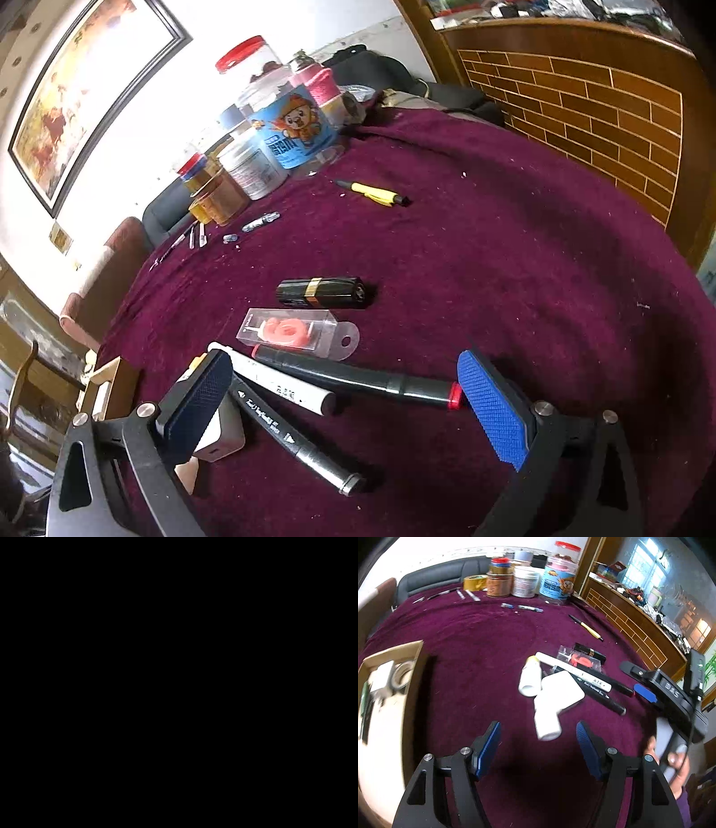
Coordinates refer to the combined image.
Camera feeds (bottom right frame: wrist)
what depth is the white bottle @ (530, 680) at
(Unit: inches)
In this image, the depth of the white bottle @ (530, 680) is roughly 6.9 inches.

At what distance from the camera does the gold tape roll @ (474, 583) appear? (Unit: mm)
The gold tape roll @ (474, 583) sits 349 millimeters from the camera.

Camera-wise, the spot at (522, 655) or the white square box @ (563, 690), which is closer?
Of the white square box @ (563, 690) and the spot at (522, 655), the one nearer the lens is the white square box @ (563, 690).

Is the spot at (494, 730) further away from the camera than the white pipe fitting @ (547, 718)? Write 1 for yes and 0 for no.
0

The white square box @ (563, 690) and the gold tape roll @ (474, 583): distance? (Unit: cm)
Between the white square box @ (563, 690) and the gold tape roll @ (474, 583), the distance is 49.4 centimeters.

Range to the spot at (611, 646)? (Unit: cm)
The range from the camera to the spot at (611, 646) is 32.8 centimeters.

